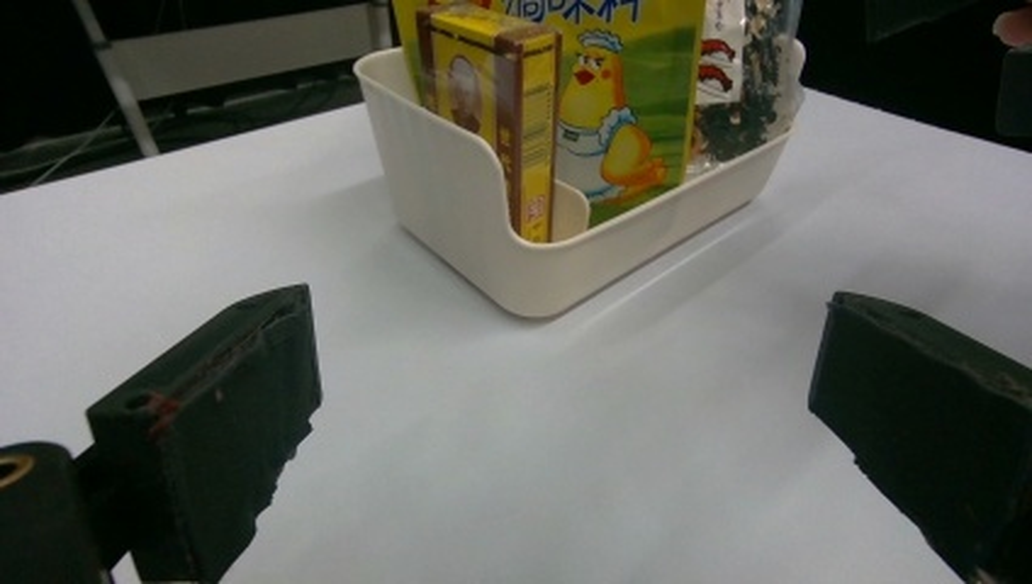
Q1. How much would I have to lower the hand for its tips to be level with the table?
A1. About 9.7 centimetres.

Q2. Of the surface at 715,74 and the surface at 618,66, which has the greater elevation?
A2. The surface at 618,66.

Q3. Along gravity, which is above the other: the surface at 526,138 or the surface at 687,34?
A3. The surface at 687,34.

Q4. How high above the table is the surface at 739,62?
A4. About 8.5 centimetres.

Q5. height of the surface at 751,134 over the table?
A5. About 4.8 centimetres.

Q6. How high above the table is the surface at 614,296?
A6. About 0.0 centimetres.

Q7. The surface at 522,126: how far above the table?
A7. About 9.3 centimetres.

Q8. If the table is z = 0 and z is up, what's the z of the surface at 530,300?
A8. About 1.8 centimetres.

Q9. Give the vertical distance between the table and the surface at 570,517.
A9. About 0.0 centimetres.

